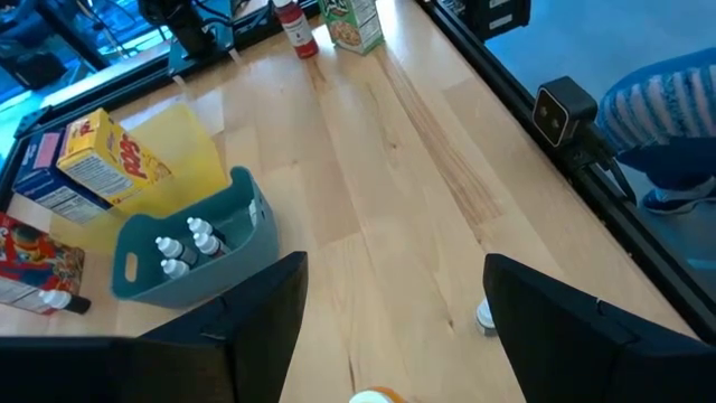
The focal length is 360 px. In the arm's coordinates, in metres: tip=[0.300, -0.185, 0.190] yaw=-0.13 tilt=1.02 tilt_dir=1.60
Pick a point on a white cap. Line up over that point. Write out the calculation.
White cap: pixel (56, 297)
Going straight down, the gripper lands at: (446, 388)
Gap right in the picture ≈ -0.385 m
Gap up in the picture ≈ 0.099 m
Picture right, in the arm's axes = (cos(yaw), sin(yaw)) = (cos(-0.13), sin(-0.13)) = (0.992, -0.130)
Picture up, in the arm's axes = (-sin(yaw), cos(yaw)) = (0.130, 0.992)
Move = gap right × picture right + gap up × picture up = -0.385 × (0.992, -0.130) + 0.099 × (0.130, 0.992) = (-0.369, 0.148) m
Target = tip + move = (0.300, -0.185) + (-0.369, 0.148) = (-0.069, -0.037) m
Distance to move = √((-0.369)² + 0.148²) = 0.398 m
Lined up already (within 0.02 m)? 0.398 ≥ 0.02, so no
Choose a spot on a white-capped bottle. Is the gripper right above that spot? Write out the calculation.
White-capped bottle: pixel (209, 245)
Going straight down, the gripper lands at: (446, 388)
Gap right in the picture ≈ -0.207 m
Gap up in the picture ≈ 0.130 m
Picture right, in the arm's axes = (cos(yaw), sin(yaw)) = (cos(-0.13), sin(-0.13)) = (0.992, -0.130)
Picture up, in the arm's axes = (-sin(yaw), cos(yaw)) = (0.130, 0.992)
Move = gap right × picture right + gap up × picture up = -0.207 × (0.992, -0.130) + 0.130 × (0.130, 0.992) = (-0.188, 0.156) m
Target = tip + move = (0.300, -0.185) + (-0.188, 0.156) = (0.112, -0.029) m
Distance to move = √((-0.188)² + 0.156²) = 0.244 m
Lined up (within 0.02 m)? 0.244 ≥ 0.02, so no
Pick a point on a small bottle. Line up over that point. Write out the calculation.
Small bottle: pixel (175, 251)
Going straight down, the gripper lands at: (446, 388)
Gap right in the picture ≈ -0.249 m
Gap up in the picture ≈ 0.132 m
Picture right, in the arm's axes = (cos(yaw), sin(yaw)) = (cos(-0.13), sin(-0.13)) = (0.992, -0.130)
Picture up, in the arm's axes = (-sin(yaw), cos(yaw)) = (0.130, 0.992)
Move = gap right × picture right + gap up × picture up = -0.249 × (0.992, -0.130) + 0.132 × (0.130, 0.992) = (-0.230, 0.163) m
Target = tip + move = (0.300, -0.185) + (-0.230, 0.163) = (0.070, -0.022) m
Distance to move = √((-0.230)² + 0.163²) = 0.282 m
Lined up already (within 0.02 m)? 0.282 ≥ 0.02, so no
